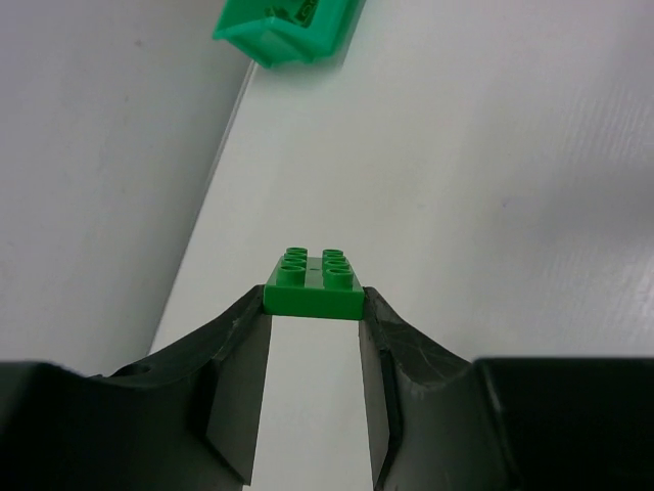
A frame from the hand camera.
I'm wondering how far the spot at [6, 155] is from the spot at [336, 416]. (in cm) Format: JSON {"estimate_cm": 50}
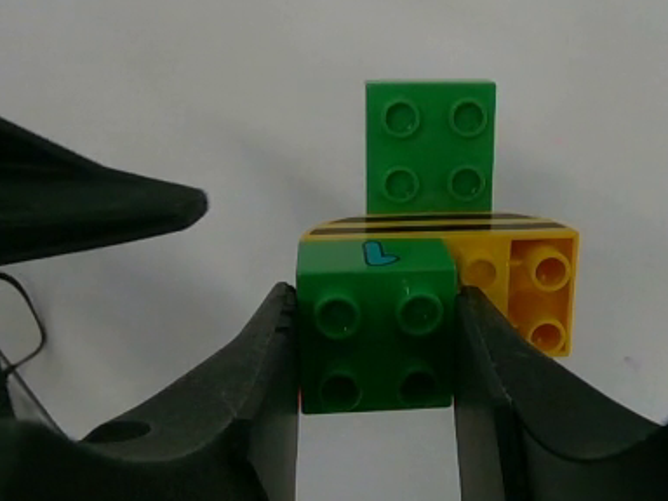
I'm wondering how far the spot at [428, 94] is from the spot at [56, 91]. (in cm) Format: JSON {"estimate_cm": 43}
